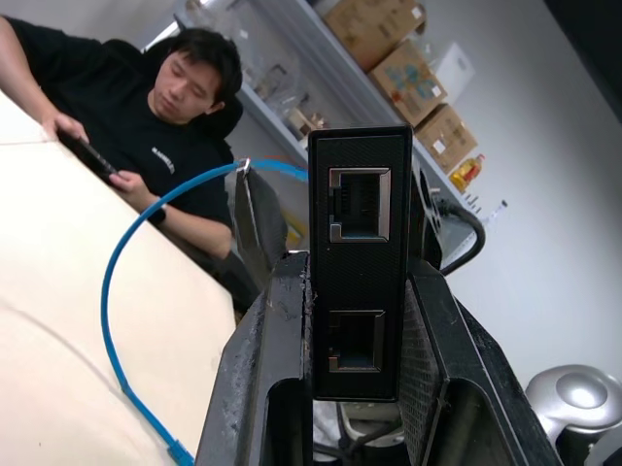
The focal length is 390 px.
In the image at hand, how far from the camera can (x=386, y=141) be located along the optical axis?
7.7 centimetres

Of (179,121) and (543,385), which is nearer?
(543,385)

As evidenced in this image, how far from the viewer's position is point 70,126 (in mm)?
739

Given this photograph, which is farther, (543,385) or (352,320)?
(543,385)

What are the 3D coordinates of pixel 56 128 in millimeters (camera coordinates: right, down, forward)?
(-488, -204, 731)

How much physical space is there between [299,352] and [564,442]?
0.316 m

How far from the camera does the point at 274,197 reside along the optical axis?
0.120 meters

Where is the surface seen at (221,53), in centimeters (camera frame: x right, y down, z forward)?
(-22.6, -45.6, 96.2)

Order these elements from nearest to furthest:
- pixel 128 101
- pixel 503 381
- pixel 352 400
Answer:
pixel 503 381, pixel 352 400, pixel 128 101

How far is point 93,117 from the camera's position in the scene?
88.4 cm

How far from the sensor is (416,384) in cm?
6.8

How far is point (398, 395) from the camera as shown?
7.9cm

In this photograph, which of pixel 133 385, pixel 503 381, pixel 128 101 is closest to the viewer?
pixel 503 381

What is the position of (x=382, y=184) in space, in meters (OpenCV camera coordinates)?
(0.014, -0.010, 0.078)

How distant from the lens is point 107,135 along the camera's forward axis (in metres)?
0.897

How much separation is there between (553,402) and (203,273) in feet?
1.814

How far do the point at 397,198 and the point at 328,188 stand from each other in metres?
0.014

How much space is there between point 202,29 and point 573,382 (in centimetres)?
104.0

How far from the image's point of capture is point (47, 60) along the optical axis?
84.1 centimetres

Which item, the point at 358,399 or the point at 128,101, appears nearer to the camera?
the point at 358,399

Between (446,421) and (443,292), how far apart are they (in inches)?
0.91

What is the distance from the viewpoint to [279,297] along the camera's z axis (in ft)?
0.236
